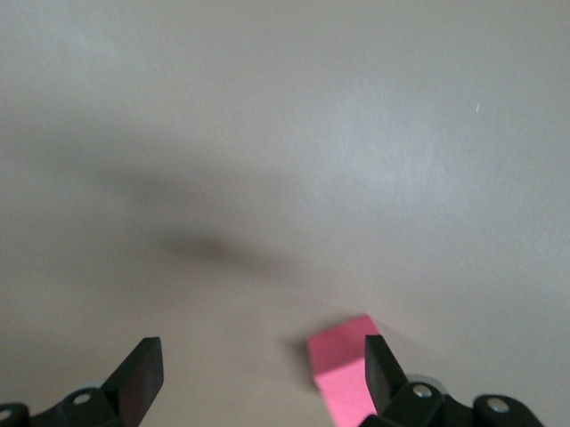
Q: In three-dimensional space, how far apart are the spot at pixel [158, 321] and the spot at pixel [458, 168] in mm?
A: 288 millimeters
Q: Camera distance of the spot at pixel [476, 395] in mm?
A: 321 millimeters
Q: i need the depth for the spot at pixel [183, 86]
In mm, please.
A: 270 millimeters
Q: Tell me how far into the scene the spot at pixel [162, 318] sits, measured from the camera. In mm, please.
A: 300 millimeters
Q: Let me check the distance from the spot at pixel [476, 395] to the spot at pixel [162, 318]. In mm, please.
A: 298 millimeters
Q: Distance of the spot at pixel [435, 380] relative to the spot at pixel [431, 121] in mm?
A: 233 millimeters
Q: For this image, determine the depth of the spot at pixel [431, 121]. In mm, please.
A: 280 millimeters
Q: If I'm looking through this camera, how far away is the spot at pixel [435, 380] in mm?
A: 316 millimeters
